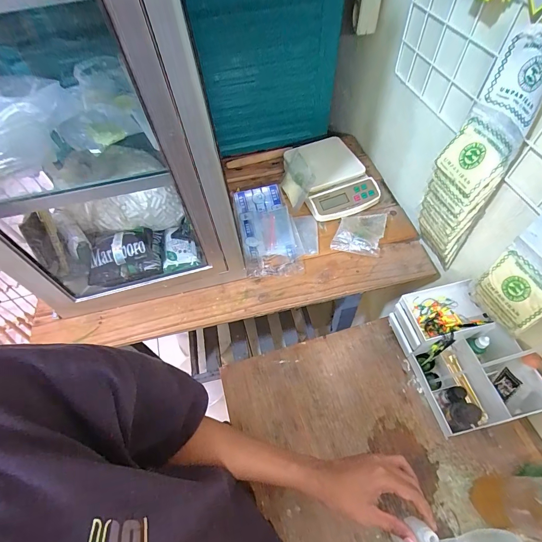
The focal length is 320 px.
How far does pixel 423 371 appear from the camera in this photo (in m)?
0.591

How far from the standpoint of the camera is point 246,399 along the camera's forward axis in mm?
593

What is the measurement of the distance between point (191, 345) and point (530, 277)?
941mm

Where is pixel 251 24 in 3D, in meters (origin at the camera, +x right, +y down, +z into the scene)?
(-0.034, -0.429, 0.553)

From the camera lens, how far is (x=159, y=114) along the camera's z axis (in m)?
0.616

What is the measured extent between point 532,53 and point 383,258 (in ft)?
1.183

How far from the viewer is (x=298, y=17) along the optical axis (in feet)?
1.982

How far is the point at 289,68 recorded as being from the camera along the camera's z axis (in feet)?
2.430

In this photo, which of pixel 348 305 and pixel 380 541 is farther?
pixel 348 305

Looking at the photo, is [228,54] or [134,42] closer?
[134,42]

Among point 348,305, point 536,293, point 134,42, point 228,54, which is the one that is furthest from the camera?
point 348,305

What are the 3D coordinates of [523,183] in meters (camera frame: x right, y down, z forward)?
(0.346, -0.120, 0.436)

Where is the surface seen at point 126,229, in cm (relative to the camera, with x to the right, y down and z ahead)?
(-27.0, -7.7, 59.3)

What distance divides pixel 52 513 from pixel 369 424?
50.5 centimetres

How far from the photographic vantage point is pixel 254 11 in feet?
1.685

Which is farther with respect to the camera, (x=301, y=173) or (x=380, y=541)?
(x=301, y=173)

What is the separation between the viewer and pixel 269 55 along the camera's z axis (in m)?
0.680

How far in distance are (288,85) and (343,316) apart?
576mm

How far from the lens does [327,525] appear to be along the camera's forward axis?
488mm

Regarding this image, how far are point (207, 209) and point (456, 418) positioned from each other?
51.4cm

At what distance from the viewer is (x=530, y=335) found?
48.8cm

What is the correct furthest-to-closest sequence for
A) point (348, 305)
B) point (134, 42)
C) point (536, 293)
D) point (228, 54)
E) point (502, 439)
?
point (348, 305) > point (228, 54) > point (502, 439) > point (536, 293) > point (134, 42)

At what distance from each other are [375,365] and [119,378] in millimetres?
493
